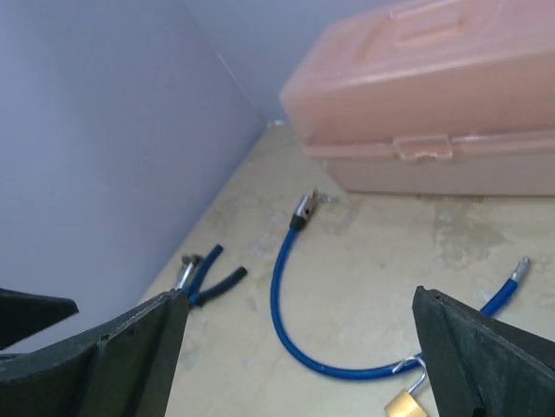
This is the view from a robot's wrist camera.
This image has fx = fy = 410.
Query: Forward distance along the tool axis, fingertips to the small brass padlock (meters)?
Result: 0.051 m
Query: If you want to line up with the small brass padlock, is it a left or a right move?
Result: right
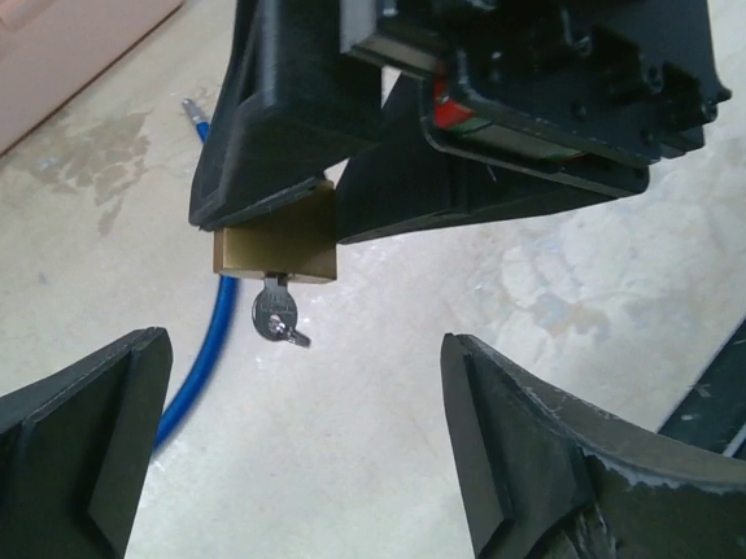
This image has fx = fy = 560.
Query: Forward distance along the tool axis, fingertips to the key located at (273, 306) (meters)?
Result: 0.006 m
